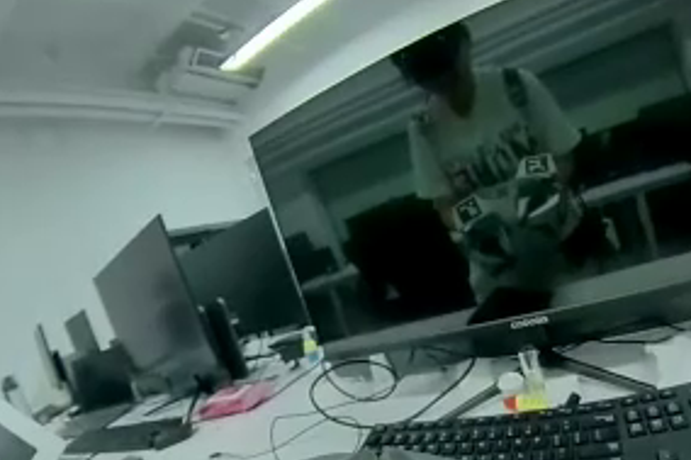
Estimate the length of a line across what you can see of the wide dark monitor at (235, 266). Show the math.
Actual size ≈ 35.8 cm
Opposite edges: (222, 230), (260, 333)
Apparent size = √((260 - 222)² + (333 - 230)²) = 110 px
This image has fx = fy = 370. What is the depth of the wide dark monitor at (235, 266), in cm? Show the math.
Distance = focal length · actual size / apparent size = 370 · 35.8 / 110 = 120.4 cm
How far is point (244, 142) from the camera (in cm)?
372.6
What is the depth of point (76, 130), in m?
2.526
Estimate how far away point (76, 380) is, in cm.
114.9
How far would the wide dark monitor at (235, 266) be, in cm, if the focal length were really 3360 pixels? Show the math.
Distance = focal length · actual size / apparent size = 3360 · 35.8 / 110 = 1093.5 cm
